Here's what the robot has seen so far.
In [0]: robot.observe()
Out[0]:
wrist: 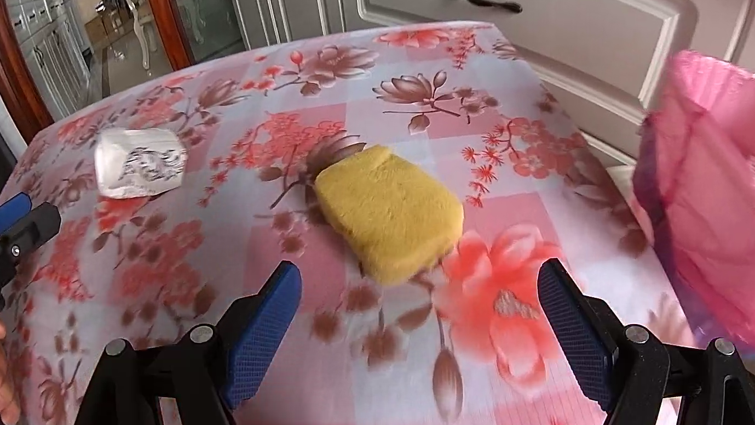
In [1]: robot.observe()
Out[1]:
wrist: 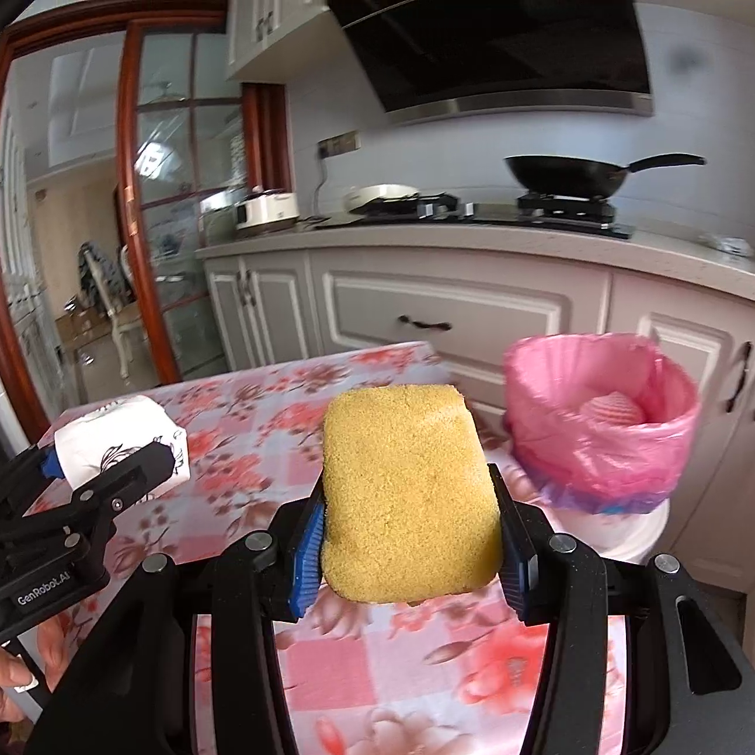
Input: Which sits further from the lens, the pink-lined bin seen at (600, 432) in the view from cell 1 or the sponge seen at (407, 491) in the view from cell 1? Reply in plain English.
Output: The pink-lined bin, it's more distant.
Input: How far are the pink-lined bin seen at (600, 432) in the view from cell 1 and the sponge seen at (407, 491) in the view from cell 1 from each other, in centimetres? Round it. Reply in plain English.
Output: 25cm
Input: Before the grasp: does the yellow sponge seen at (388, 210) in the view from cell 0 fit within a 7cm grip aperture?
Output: yes
